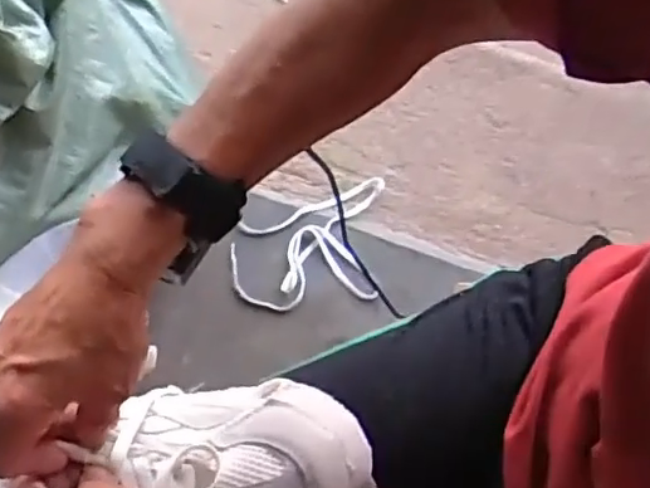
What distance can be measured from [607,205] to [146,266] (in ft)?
2.736

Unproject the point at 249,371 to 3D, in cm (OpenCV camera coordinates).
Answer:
(-9.6, 16.2, 94.4)

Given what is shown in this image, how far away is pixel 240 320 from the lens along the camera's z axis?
3.201ft

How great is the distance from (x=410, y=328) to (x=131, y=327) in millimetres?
223

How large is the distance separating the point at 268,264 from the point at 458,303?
51.7cm

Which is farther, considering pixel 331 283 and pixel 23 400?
pixel 331 283

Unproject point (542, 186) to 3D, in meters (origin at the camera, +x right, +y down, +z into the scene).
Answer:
(0.302, -0.080, 1.039)

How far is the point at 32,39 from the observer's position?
72.7cm

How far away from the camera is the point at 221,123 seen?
0.346 metres

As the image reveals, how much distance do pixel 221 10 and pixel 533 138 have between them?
0.515 m

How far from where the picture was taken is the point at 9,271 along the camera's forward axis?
0.819 m

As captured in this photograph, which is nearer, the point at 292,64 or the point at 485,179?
the point at 292,64

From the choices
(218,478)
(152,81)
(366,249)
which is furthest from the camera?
(366,249)

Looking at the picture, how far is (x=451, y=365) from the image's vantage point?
489mm

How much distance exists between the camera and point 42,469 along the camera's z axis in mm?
373

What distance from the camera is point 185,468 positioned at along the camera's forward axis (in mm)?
415

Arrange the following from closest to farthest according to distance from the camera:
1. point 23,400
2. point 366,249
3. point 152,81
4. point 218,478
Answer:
point 23,400, point 218,478, point 152,81, point 366,249

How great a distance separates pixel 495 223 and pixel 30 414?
31.32 inches

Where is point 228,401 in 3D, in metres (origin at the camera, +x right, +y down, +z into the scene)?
(-0.060, 0.098, 0.461)

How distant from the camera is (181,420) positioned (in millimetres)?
446

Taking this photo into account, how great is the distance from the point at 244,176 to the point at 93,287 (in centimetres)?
8.6

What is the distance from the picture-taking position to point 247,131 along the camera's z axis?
0.343 metres

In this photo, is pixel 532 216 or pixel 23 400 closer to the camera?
pixel 23 400
